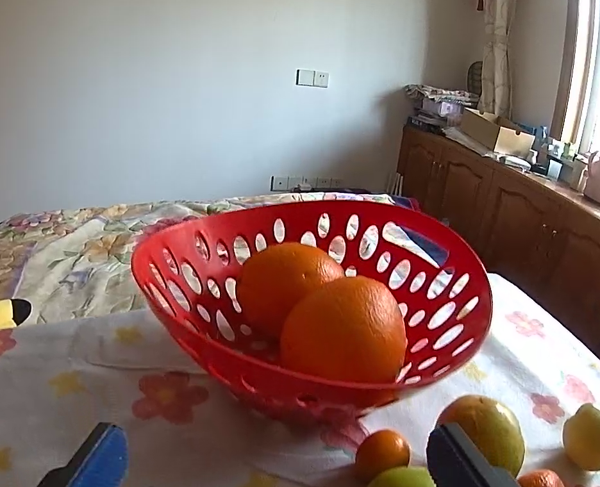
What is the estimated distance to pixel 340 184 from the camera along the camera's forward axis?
2264 mm

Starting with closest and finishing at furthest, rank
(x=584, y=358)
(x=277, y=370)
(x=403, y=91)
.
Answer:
(x=277, y=370) < (x=584, y=358) < (x=403, y=91)

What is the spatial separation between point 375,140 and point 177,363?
2103 mm

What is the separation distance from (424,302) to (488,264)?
5.028ft

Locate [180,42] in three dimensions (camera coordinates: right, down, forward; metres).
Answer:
(-0.543, -0.989, 1.653)

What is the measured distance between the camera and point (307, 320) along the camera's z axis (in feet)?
0.722

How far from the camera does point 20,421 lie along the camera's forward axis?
201mm

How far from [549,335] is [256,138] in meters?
1.820

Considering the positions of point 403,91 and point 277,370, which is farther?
point 403,91

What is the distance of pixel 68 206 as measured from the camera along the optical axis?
71.46 inches

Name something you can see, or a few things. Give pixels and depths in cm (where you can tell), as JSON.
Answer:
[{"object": "floral quilt", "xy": [79, 252], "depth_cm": 93.5}, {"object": "red perforated basket", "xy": [449, 304]}, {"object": "yellow fruit", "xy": [590, 436], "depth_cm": 19.8}]

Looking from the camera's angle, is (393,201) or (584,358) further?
(393,201)

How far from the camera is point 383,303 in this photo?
0.754ft

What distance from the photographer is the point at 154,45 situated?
5.312 ft

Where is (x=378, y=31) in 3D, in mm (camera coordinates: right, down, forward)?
(428, -1174, 1893)

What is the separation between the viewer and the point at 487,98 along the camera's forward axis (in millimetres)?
1825

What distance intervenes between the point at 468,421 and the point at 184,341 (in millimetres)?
160

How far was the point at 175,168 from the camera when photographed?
6.351 ft
